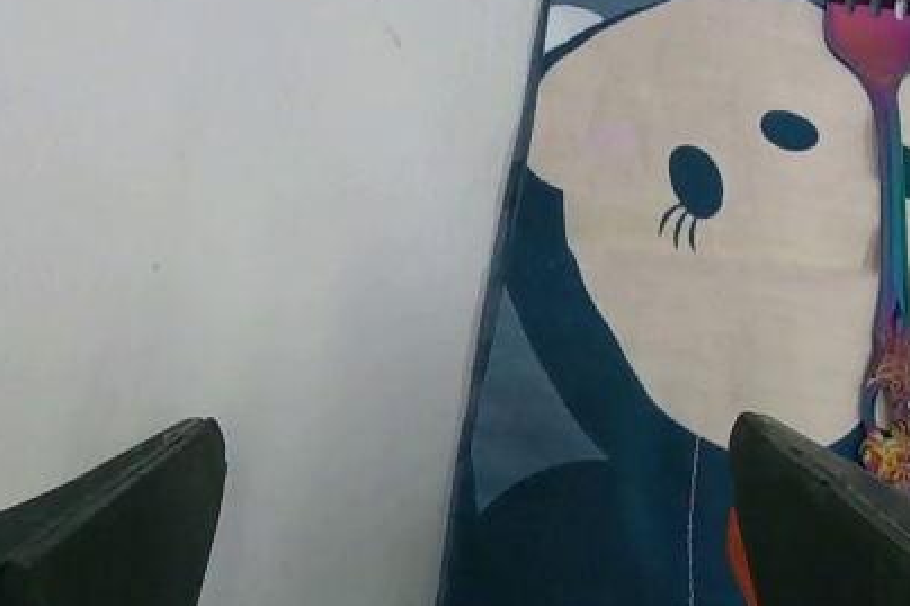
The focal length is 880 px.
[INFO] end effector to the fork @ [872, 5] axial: 5.5 inches
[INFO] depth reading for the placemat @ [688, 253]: 8.0 inches
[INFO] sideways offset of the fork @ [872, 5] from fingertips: right by 4.3 inches
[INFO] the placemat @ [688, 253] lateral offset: right by 2.0 inches
